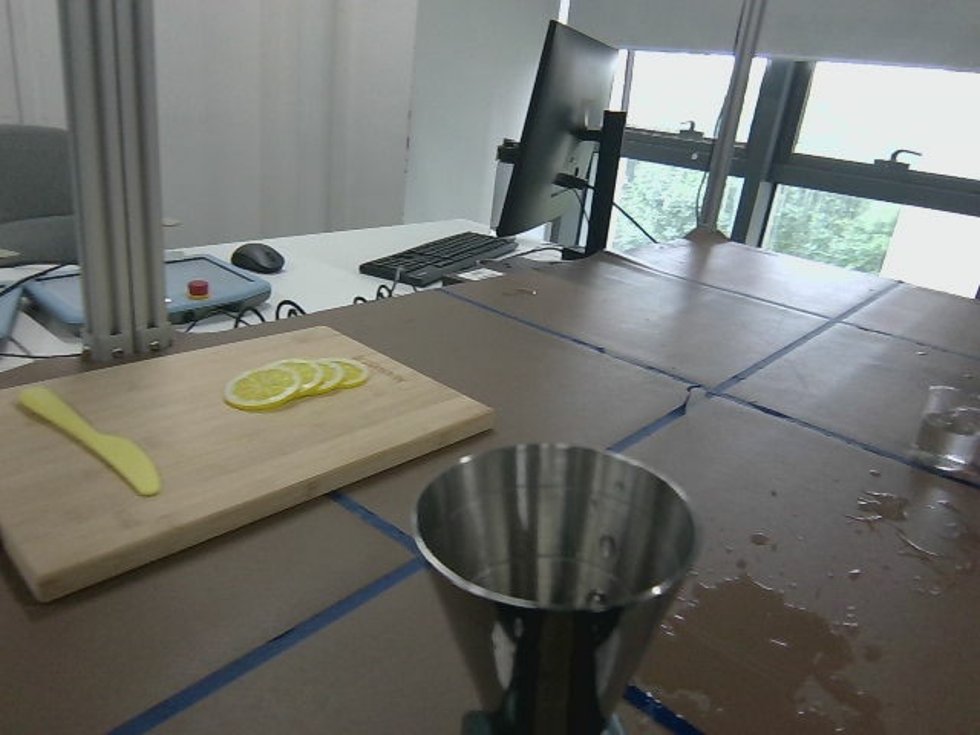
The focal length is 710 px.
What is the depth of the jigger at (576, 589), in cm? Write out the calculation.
True size ≈ 5.7 cm
Edges: (437, 589), (676, 589)
Size in the image = 676 − 437 = 239 px
Distance = focal length × true size ÷ size in the image = 710 × 5.7 ÷ 239 = 16.9 cm
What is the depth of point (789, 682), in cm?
35.9
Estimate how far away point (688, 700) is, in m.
0.342
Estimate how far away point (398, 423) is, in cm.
53.8
